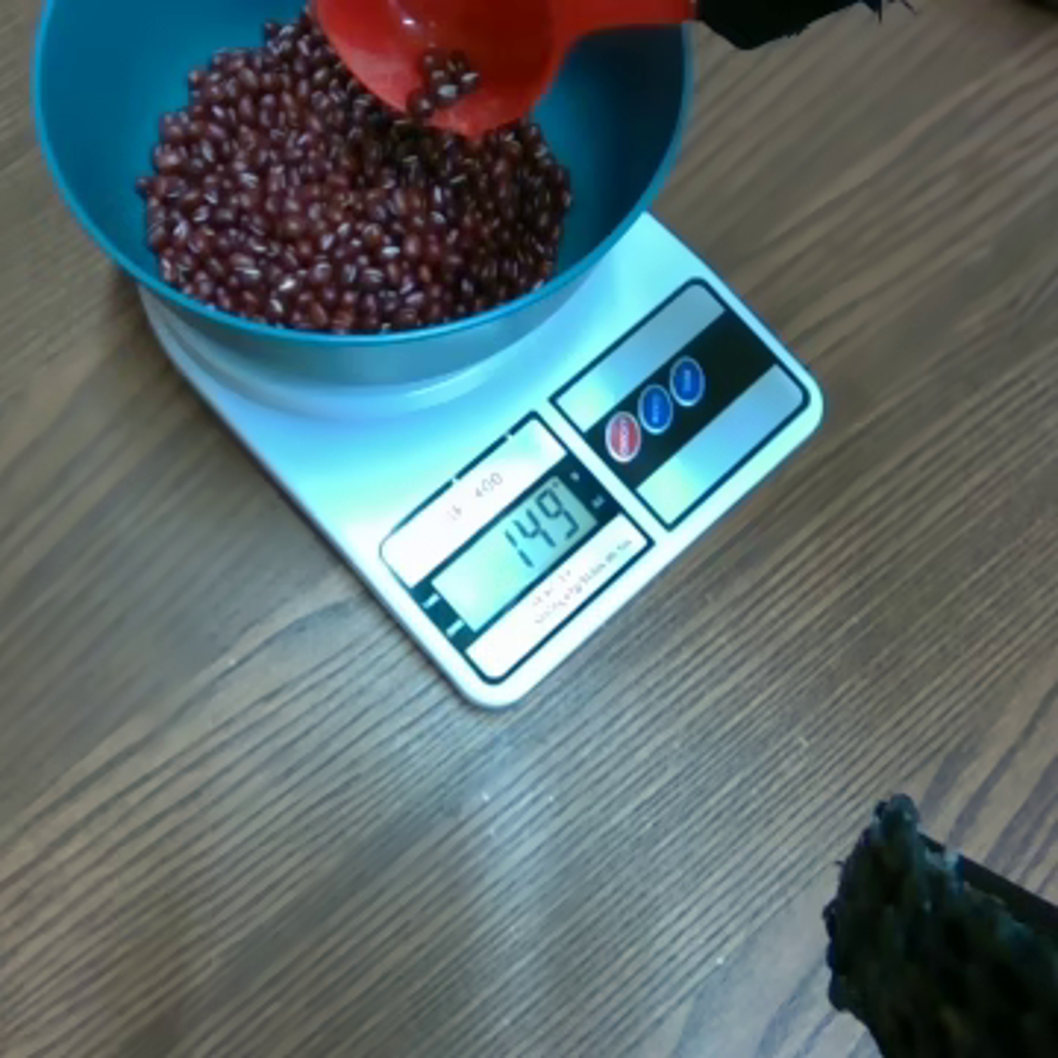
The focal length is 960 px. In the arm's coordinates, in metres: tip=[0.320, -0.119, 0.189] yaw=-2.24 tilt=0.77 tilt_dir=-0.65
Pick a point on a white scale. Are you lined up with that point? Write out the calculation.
White scale: at (512, 483)
Where the gripper would land if lowered vertically: (413, 854)
Error right in the picture ≈ 0.030 m
Error up in the picture ≈ 0.109 m
Picture right, in the arm's axes = (cos(yaw), sin(yaw)) = (cos(-2.24), sin(-2.24)) = (-0.620, -0.784)
Picture up, in the arm's axes = (-sin(yaw), cos(yaw)) = (0.784, -0.620)
Move = error right * picture right + error up * picture up = 0.030 * (-0.620, -0.784) + 0.109 * (0.784, -0.620) = (0.067, -0.091) m
New position = tip + move = (0.320, -0.119) + (0.067, -0.091) = (0.387, -0.210) m
Distance to move = sqrt(0.067^2 + (-0.091)^2) = 0.113 m
Lined up (within 0.02 m)? 0.113 >= 0.02, so no
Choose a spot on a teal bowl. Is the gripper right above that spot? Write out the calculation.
Teal bowl: at (116, 48)
Where the gripper would land if lowered vertically: (413, 854)
Error right in the picture ≈ -0.083 m
Error up in the picture ≈ 0.213 m
Picture right, in the arm's axes = (cos(yaw), sin(yaw)) = (cos(-2.24), sin(-2.24)) = (-0.620, -0.784)
Picture up, in the arm's axes = (-sin(yaw), cos(yaw)) = (0.784, -0.620)
Move = error right * picture right + error up * picture up = -0.083 * (-0.620, -0.784) + 0.213 * (0.784, -0.620) = (0.218, -0.067) m
New position = tip + move = (0.320, -0.119) + (0.218, -0.067) = (0.538, -0.186) m
Distance to move = sqrt(0.218^2 + (-0.067)^2) = 0.228 m
Lined up (within 0.02 m)? 0.228 >= 0.02, so no
